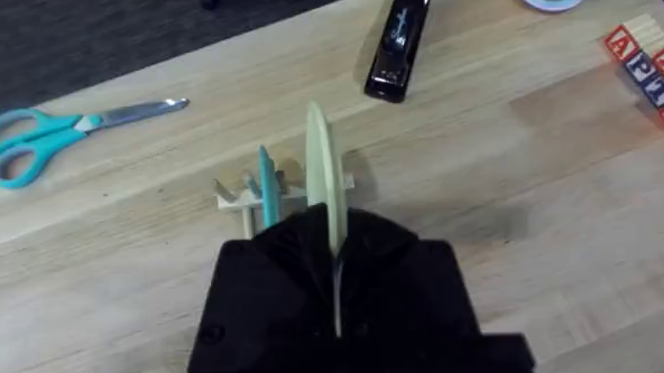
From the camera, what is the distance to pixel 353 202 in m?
0.39

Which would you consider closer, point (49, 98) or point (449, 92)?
point (449, 92)

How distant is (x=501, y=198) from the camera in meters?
0.39

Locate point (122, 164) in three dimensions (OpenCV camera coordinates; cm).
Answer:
(-20.5, -2.2, 40.3)

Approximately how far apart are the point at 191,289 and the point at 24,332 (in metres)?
0.15

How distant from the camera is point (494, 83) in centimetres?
41.9

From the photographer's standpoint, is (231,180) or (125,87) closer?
(231,180)

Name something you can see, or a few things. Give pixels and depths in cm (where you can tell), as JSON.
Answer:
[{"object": "black stapler", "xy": [400, 40], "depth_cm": 36.7}, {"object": "pale cream plate", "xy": [322, 170]}, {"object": "dish rack", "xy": [242, 194], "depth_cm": 38.0}, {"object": "teal plate", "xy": [265, 180]}]

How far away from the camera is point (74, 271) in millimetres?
375

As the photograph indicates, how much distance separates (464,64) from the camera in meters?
0.43

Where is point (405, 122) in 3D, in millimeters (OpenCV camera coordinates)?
(73, -64, 409)

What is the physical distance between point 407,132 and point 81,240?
1.071ft

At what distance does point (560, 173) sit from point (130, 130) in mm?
423

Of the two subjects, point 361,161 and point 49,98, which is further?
point 49,98

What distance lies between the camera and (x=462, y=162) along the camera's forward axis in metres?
0.40

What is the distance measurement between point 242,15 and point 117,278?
1.30 meters

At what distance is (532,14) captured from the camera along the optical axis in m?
0.44

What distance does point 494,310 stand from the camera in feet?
1.17
